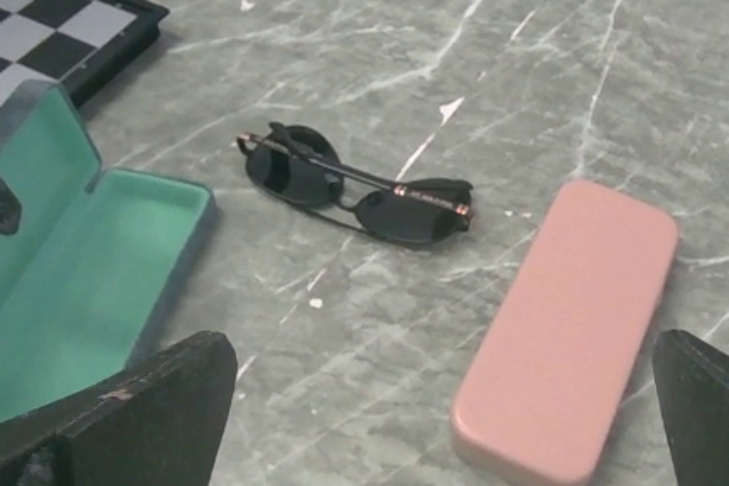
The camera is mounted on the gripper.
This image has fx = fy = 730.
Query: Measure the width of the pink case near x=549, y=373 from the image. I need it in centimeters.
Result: 6.8 centimeters
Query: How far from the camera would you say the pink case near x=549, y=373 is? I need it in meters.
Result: 0.336 meters
